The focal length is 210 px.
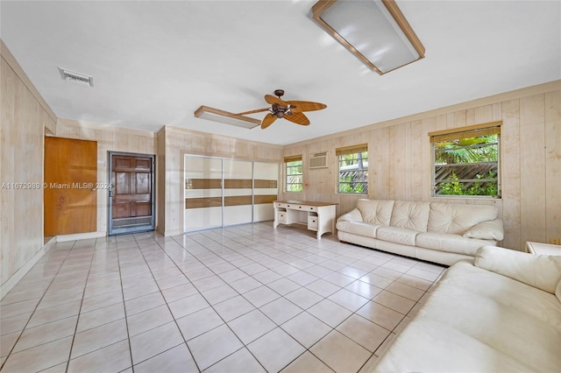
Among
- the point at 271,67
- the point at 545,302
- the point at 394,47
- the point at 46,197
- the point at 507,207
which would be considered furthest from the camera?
the point at 46,197

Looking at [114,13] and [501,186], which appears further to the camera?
[501,186]

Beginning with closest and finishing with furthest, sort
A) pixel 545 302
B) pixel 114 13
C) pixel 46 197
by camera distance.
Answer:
pixel 545 302
pixel 114 13
pixel 46 197

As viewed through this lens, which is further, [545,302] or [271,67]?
[271,67]

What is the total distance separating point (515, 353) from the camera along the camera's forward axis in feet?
3.21

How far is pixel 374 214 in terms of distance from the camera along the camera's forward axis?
4.23 metres

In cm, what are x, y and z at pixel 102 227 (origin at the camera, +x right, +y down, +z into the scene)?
(-391, 90, 466)

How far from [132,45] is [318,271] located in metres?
3.27

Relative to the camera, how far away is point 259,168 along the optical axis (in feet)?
21.2

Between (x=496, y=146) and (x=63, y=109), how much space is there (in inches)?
283

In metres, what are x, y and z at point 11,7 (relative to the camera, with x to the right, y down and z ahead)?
(-2.04, -1.36, 1.61)

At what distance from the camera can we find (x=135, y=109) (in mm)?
3705

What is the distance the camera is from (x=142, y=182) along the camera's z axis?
225 inches

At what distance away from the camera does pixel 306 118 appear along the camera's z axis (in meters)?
3.20

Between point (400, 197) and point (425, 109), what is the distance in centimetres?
166

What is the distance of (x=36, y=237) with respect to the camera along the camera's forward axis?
3172 mm

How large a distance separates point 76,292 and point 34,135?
96.0 inches

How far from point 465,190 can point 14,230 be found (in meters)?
6.34

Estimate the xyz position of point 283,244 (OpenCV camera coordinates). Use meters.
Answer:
(0.06, 1.14, 4.13)

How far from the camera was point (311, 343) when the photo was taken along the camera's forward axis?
5.14 ft

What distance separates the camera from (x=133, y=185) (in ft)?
18.5

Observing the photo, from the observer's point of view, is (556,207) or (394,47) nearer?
(394,47)

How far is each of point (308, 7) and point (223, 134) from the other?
4.20 m
